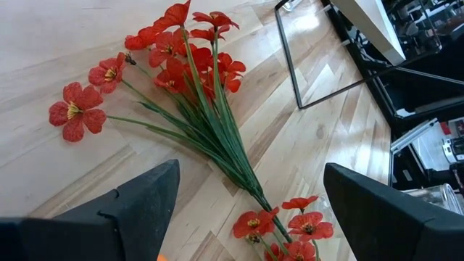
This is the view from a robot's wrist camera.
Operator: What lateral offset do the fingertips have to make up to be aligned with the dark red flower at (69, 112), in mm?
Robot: Maybe 116 mm to the left.
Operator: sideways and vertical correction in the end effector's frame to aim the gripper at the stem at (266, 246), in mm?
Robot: To line the gripper up with the stem at (266, 246) in its own frame, it should move 22 mm to the right and 131 mm down.
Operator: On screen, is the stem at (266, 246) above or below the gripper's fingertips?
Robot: The stem at (266, 246) appears below the gripper's fingertips in the frame.
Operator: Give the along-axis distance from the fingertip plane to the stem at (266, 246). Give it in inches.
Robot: About 3.3 in along the axis.
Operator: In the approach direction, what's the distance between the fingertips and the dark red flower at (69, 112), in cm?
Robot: The dark red flower at (69, 112) is 4.9 cm ahead.
